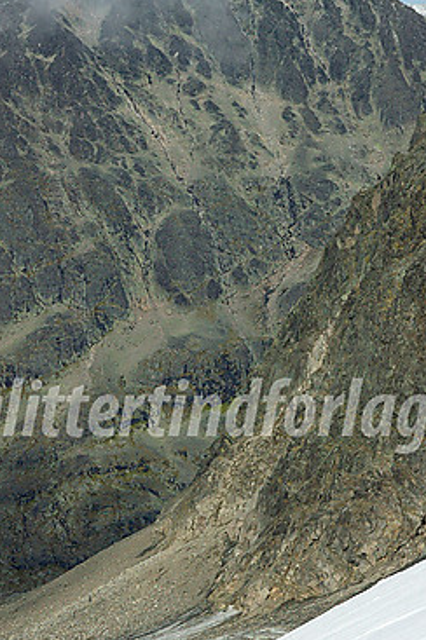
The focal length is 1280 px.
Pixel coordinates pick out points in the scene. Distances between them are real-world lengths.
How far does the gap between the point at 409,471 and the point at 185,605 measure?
13.3 metres

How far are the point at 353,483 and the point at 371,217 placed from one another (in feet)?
72.0

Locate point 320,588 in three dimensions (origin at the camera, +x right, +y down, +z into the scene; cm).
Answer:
(486, 1213, 5700)

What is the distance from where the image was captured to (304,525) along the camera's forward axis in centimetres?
6009

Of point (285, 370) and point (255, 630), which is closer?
point (255, 630)

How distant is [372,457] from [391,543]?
558 centimetres

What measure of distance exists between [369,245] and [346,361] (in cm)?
873

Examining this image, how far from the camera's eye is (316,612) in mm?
47192

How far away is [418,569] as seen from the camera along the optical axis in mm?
28499

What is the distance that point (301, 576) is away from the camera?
57.9 m

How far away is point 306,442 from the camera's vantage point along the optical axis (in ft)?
218

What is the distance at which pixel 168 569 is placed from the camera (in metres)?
69.6

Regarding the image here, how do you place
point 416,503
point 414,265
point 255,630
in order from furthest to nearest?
1. point 414,265
2. point 416,503
3. point 255,630

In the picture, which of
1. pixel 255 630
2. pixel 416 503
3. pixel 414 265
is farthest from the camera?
pixel 414 265

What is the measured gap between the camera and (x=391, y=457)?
60.4 m

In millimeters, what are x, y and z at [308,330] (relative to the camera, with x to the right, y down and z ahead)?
(5930, 691, 80117)

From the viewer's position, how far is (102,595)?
7046cm

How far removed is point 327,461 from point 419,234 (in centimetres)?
1402

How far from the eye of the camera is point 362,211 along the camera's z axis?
256 ft

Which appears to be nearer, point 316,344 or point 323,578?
point 323,578

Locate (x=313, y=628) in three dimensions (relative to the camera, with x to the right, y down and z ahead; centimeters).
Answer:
(222, 682, 2780)

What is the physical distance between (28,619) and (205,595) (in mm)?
16495

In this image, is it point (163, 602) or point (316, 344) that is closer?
point (163, 602)
